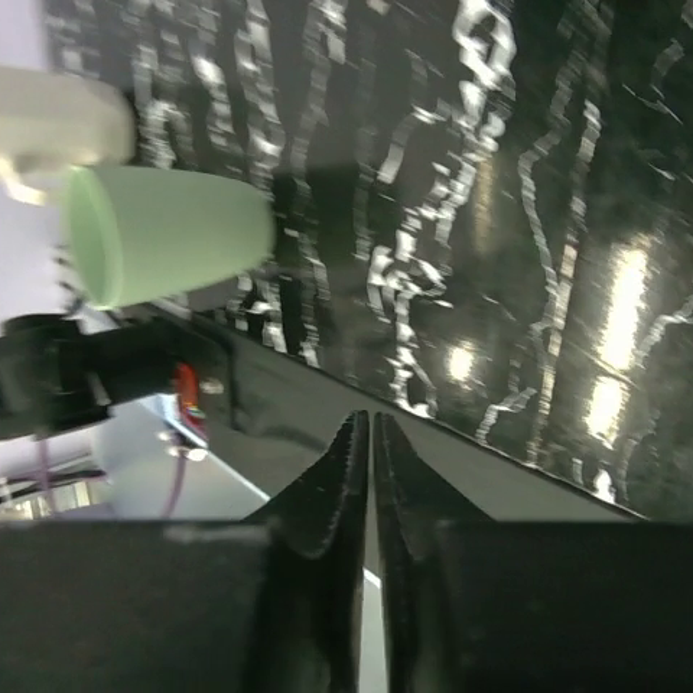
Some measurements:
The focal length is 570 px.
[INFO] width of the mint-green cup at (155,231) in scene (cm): 6.8
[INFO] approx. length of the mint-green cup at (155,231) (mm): 118
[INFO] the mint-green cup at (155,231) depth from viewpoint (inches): 11.5
